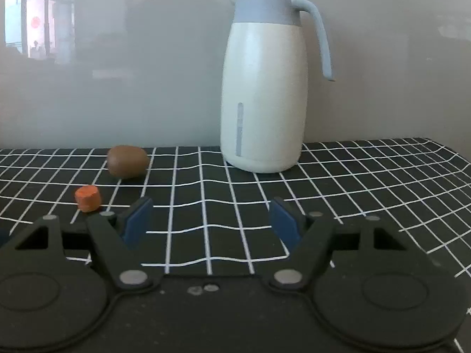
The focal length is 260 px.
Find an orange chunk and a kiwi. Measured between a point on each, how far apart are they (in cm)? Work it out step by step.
Orange chunk: at (87, 198), depth: about 27.8 cm
Kiwi: at (128, 161), depth: about 34.3 cm
Gap in the image plane: about 5.1 cm
Depth gap = 34.3 - 27.8 = 6.5 cm
Total distance = sqrt(gap in the image plane^2 + depth gap^2) = sqrt(5.1^2 + 6.5^2) = 8.3 cm
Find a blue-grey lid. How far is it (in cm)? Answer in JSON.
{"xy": [266, 6], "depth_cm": 30.2}
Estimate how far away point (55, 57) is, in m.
0.42
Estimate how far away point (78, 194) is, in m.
0.28
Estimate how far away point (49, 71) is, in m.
0.43
